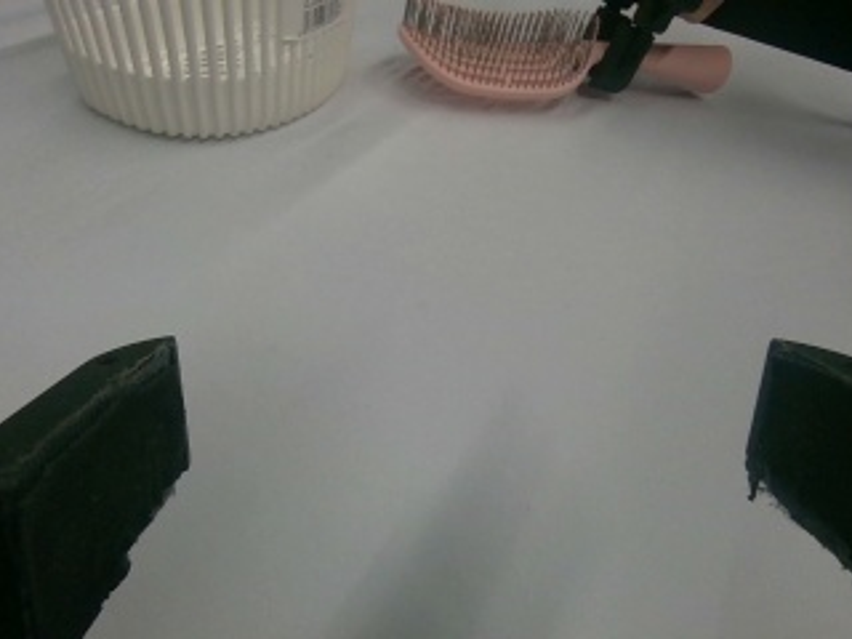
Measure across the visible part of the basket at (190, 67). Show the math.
Physical size ~ 13.1 cm
Edges: (73, 69), (344, 69)
Size in pixels = 344 - 73 = 271 px
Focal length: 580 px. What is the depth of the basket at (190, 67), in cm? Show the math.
Depth = focal length * physical size / size in pixels = 580 * 13.1 / 271 = 28.0 cm
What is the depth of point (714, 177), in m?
0.331
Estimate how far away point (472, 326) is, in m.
0.226
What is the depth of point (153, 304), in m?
0.211
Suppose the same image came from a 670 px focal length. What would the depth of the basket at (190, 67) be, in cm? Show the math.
Depth = focal length * physical size / size in pixels = 670 * 13.1 / 271 = 32.4 cm
